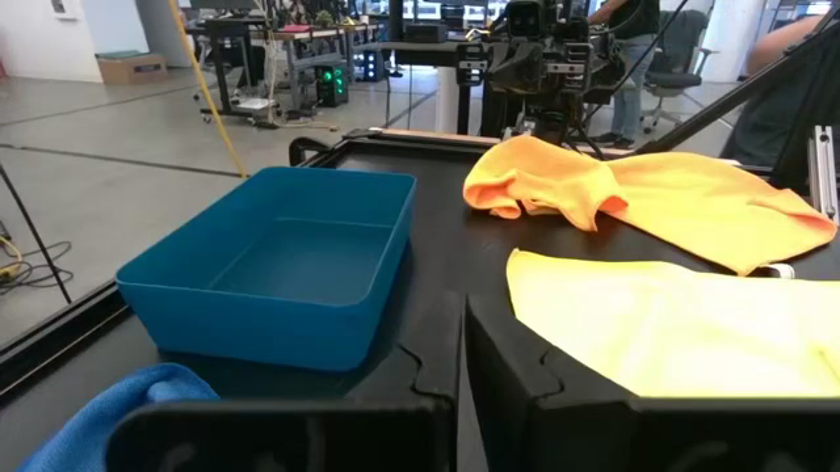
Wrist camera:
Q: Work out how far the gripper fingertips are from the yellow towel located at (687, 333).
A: Around 33 cm
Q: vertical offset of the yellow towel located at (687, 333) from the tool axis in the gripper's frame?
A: 14 cm down
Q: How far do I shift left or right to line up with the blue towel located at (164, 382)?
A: 18 cm left
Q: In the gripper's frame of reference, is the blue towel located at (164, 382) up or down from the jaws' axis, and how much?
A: 13 cm down
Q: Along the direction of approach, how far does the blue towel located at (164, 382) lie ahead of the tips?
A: Around 13 cm
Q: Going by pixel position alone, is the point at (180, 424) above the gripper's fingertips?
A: No
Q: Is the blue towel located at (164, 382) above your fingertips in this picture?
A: No
